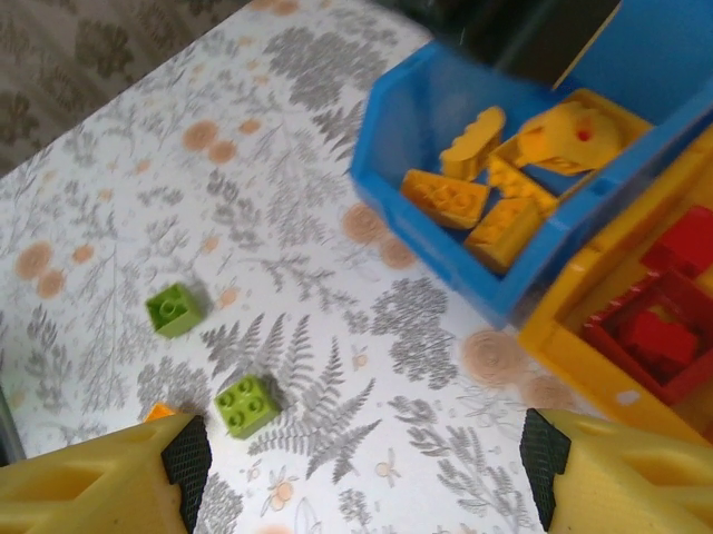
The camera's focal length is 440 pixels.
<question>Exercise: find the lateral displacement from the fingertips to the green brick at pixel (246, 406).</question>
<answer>7.6 centimetres left.</answer>
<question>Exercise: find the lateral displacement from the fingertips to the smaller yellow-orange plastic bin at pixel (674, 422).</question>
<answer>16.2 centimetres right.</answer>
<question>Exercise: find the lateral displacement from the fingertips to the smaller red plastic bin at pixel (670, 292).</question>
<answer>19.7 centimetres right.</answer>
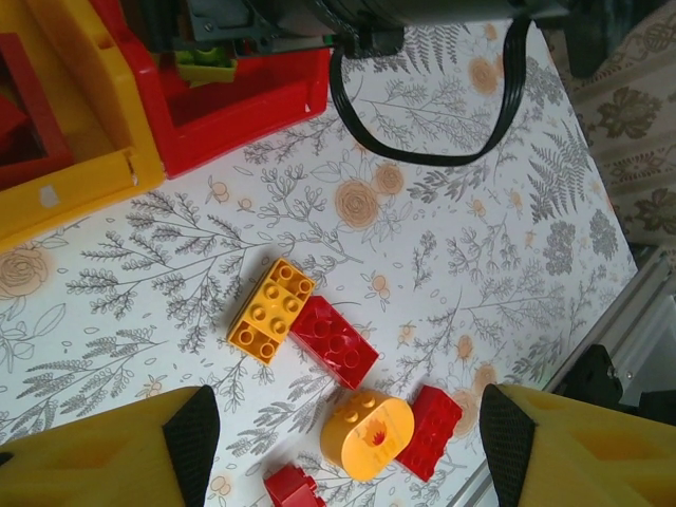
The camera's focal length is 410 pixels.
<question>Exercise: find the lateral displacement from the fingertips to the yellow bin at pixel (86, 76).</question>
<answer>13.4 centimetres left.</answer>
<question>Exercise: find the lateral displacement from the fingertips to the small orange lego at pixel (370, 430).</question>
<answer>1.7 centimetres right.</answer>
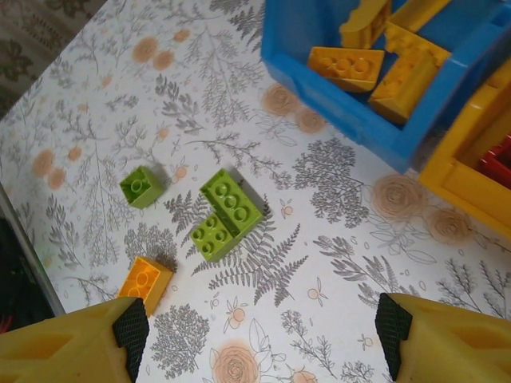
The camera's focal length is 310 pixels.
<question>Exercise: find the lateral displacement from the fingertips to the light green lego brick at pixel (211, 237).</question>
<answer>4.0 centimetres left.</answer>
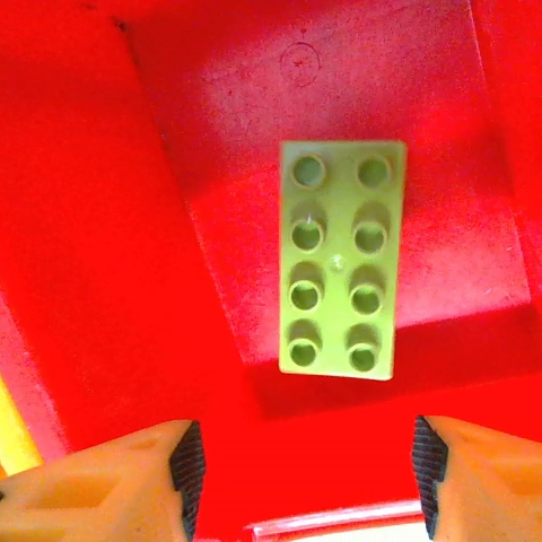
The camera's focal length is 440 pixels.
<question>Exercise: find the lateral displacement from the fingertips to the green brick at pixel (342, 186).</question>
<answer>0.9 centimetres right.</answer>
